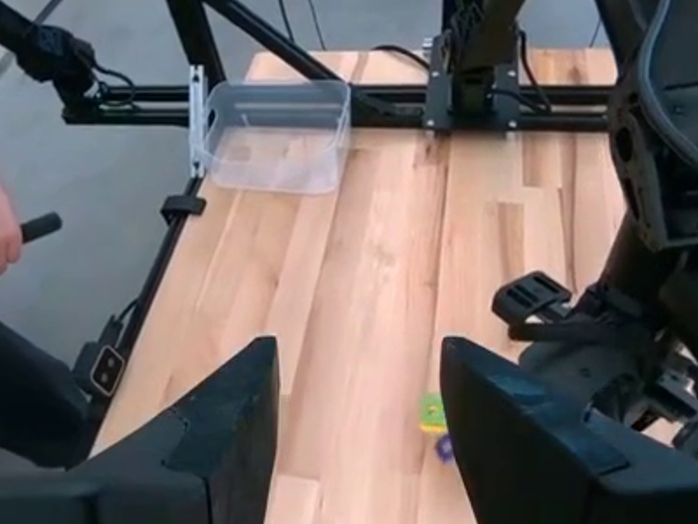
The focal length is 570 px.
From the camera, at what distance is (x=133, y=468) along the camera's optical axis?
0.185 ft

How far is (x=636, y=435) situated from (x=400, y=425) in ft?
1.66

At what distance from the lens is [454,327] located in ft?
2.02

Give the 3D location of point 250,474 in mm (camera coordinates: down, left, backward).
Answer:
(29, 14, -78)

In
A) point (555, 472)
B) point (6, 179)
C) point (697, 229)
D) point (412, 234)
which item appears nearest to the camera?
point (555, 472)

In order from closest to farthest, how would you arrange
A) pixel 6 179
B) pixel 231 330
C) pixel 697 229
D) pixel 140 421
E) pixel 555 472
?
pixel 555 472
pixel 697 229
pixel 140 421
pixel 231 330
pixel 6 179

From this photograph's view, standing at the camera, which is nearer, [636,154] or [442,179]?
[636,154]

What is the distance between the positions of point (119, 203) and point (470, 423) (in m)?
2.10

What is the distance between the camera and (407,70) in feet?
2.88

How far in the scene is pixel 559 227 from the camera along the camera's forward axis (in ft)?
2.23

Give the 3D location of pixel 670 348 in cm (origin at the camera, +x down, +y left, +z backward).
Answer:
(5.1, -19.0, -34.5)

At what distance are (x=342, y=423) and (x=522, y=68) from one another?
0.56 metres

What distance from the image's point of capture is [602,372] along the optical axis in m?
0.34

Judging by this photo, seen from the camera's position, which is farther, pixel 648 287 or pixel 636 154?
pixel 648 287

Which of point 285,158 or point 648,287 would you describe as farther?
point 285,158

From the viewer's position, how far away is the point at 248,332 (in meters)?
0.63

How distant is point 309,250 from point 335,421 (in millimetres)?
220

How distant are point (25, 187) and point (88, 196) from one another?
11.43 inches

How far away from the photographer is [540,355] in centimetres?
35.6

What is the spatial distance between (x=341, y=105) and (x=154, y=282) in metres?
0.34

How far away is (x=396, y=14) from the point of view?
7.078ft

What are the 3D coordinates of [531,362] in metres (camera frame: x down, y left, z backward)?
(0.062, -0.111, -0.354)

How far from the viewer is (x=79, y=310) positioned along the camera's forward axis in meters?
1.73
